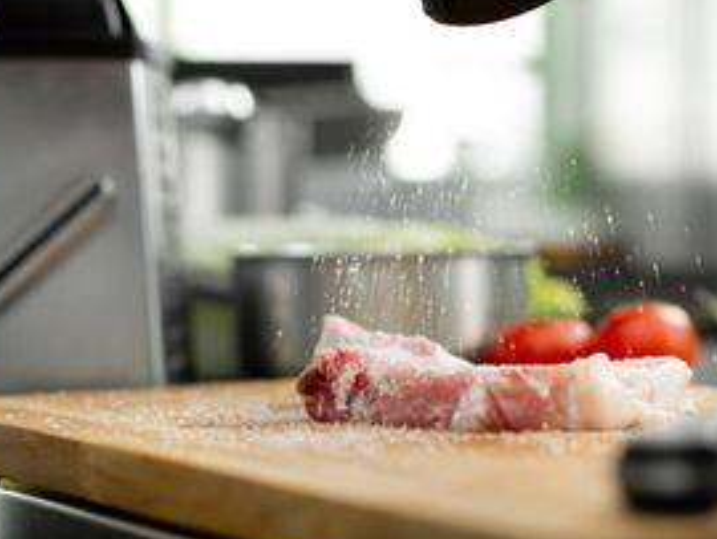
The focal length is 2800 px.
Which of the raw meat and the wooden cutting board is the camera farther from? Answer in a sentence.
Ranking the raw meat and the wooden cutting board by depth, the farther comes out as the raw meat.

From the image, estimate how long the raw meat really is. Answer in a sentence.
Measured along its longest side, the raw meat is about 0.15m.

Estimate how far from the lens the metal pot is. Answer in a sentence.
From the viewpoint of this photo, the metal pot is 1.47m away.

